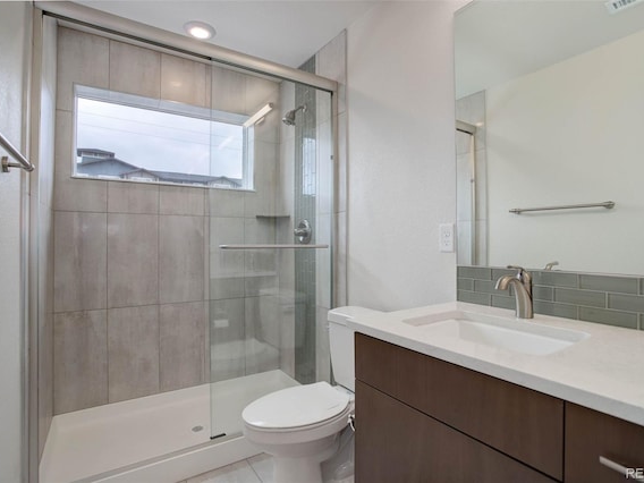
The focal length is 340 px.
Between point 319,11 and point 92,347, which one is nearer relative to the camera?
point 319,11

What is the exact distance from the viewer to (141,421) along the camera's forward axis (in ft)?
7.31

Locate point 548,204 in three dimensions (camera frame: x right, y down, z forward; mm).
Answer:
(763, -124, 1103)

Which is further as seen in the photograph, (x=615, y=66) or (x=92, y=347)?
(x=92, y=347)

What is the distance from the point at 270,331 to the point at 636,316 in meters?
1.74

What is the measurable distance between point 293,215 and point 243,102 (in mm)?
704

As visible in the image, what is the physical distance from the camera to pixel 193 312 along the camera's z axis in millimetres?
2536

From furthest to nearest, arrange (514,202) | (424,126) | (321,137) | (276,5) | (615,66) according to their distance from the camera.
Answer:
(321,137) > (276,5) > (424,126) > (514,202) > (615,66)

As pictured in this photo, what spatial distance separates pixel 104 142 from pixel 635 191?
279 cm

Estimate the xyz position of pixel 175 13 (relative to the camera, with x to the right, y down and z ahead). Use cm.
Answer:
(-80, -125, 189)

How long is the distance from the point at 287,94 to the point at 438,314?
5.23 ft

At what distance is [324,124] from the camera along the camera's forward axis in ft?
7.15

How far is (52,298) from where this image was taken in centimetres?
211

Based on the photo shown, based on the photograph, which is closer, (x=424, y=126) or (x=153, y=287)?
(x=424, y=126)

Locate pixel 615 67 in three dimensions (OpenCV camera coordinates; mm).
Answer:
(852, -506, 943)

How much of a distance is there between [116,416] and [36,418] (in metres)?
0.92

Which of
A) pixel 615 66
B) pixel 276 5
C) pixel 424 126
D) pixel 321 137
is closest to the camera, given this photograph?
pixel 615 66

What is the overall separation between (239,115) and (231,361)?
1.39 m

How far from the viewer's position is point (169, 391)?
242 centimetres

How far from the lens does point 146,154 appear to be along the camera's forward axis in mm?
2455

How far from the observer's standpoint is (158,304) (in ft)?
7.93

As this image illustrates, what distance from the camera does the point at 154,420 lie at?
2.24m

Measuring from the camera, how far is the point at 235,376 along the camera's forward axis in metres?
1.93
